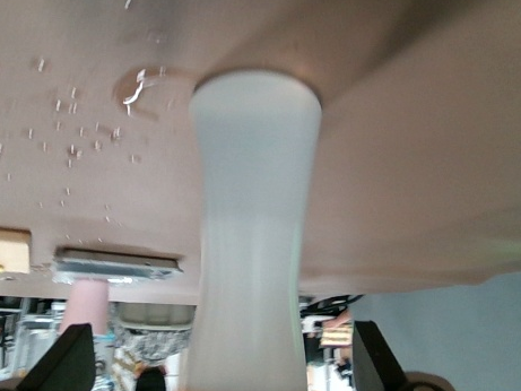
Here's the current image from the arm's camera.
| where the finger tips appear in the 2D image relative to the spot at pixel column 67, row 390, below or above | above |
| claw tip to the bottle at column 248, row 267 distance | 29 millimeters |
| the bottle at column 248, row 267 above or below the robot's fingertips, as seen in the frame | above |
